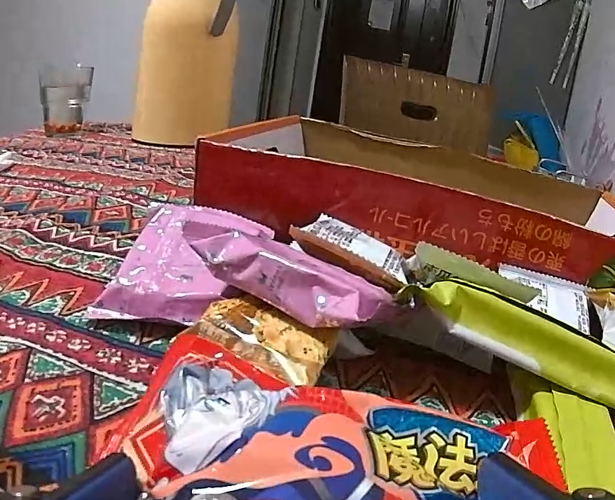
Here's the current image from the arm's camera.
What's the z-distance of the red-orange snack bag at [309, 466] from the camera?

117 mm.

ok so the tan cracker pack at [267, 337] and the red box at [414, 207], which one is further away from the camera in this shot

The red box.

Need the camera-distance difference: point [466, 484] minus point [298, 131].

-394 mm.

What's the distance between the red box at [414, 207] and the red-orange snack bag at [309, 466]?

209 mm.

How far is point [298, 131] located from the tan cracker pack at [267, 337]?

362 mm.

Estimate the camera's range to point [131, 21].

2770 mm.

